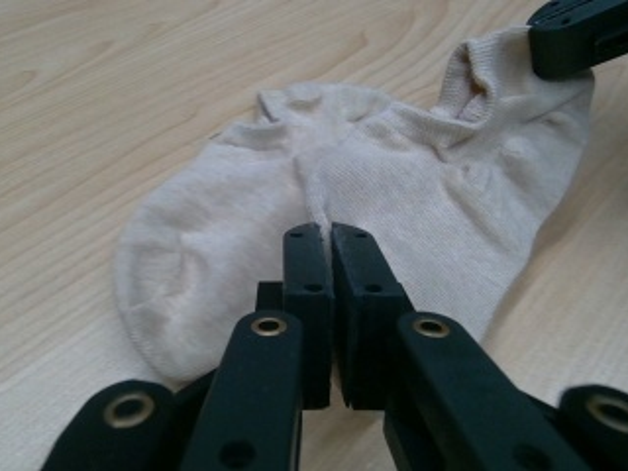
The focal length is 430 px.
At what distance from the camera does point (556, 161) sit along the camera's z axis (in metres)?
0.184

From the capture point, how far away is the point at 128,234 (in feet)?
0.539

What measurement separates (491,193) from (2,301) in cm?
19.4

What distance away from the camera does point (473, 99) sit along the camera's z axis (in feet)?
0.609

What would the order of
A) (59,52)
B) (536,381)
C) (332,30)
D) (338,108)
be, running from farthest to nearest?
(332,30), (59,52), (338,108), (536,381)

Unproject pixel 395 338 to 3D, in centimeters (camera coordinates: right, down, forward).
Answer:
(1.4, 1.7, 7.3)

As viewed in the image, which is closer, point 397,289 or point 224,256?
point 397,289

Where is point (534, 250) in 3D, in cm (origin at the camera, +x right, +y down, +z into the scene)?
(9.5, 0.6, 19.1)

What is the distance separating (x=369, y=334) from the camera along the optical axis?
79 millimetres

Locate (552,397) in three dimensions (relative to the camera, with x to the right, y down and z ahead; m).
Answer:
(0.082, 0.056, 0.153)

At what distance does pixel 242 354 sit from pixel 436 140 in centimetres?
14.2

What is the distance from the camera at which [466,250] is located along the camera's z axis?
159 millimetres

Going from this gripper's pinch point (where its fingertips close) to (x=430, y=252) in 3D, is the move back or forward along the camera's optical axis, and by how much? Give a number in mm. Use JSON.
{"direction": "forward", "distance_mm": 40}

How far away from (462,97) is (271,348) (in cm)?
16.3

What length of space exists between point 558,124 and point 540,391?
108 millimetres

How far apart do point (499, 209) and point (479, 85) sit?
54mm

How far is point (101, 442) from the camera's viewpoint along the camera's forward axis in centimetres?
5.1

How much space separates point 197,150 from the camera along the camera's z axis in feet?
0.687

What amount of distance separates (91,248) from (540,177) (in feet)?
0.610

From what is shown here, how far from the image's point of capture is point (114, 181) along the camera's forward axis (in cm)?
19.3

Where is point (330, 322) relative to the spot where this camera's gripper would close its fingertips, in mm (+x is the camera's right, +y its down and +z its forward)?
(2, 9, -34)

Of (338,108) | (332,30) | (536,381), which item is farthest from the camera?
(332,30)

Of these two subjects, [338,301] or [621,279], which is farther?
[621,279]

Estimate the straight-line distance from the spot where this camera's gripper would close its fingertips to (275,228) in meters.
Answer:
0.054

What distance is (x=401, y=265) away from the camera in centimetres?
14.5

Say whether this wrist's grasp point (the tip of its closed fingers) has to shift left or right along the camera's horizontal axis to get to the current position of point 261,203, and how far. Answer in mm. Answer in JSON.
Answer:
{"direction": "left", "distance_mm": 23}

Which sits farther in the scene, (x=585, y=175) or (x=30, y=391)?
(x=585, y=175)
